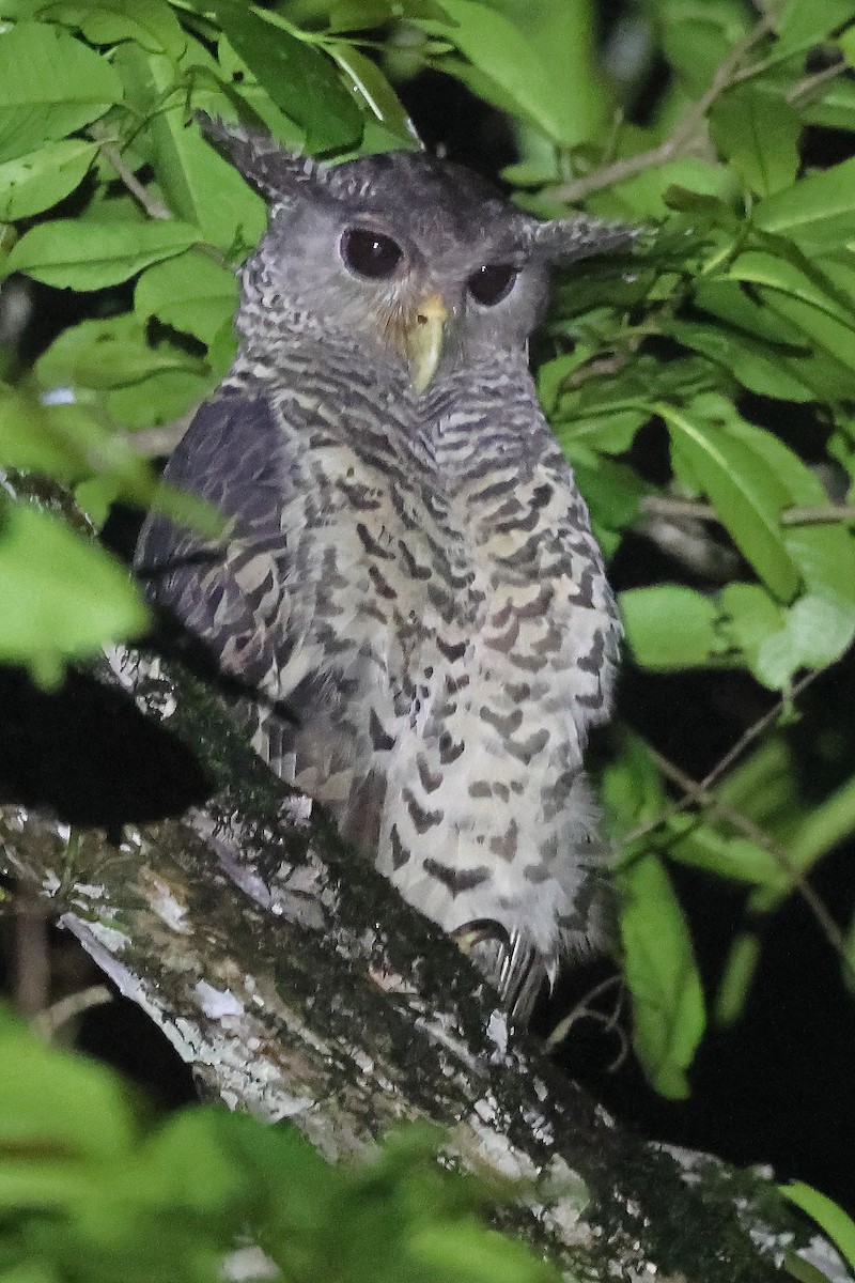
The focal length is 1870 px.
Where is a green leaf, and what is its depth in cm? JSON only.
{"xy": [661, 976], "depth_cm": 80.5}
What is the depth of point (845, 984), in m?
0.863
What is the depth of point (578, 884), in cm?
78.9
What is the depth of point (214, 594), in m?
0.708
